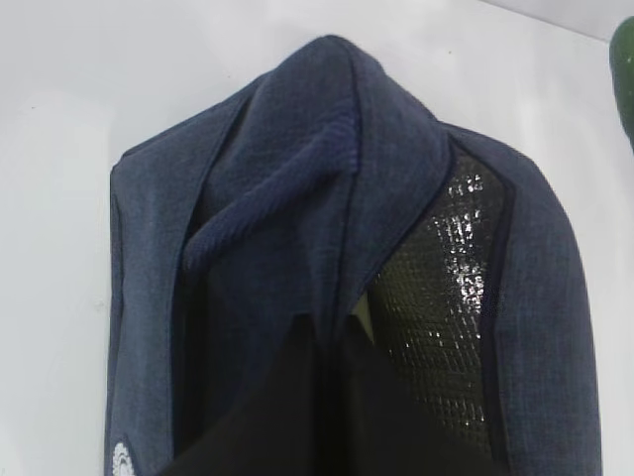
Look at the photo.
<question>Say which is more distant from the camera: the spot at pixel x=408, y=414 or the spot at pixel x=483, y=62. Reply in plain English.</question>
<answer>Given the spot at pixel x=408, y=414 and the spot at pixel x=483, y=62, the farther one from the lens is the spot at pixel x=483, y=62.</answer>
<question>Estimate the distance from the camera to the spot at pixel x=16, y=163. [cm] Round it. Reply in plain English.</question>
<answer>From the lens, the spot at pixel x=16, y=163 is about 25 cm away.</answer>
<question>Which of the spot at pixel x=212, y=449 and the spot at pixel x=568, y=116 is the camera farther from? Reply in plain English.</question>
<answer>Comparing the spot at pixel x=212, y=449 with the spot at pixel x=568, y=116, the object at greater depth is the spot at pixel x=568, y=116.</answer>
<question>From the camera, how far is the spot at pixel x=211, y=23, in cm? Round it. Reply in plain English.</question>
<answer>Judging by eye, the spot at pixel x=211, y=23 is 30 cm from the camera.</answer>
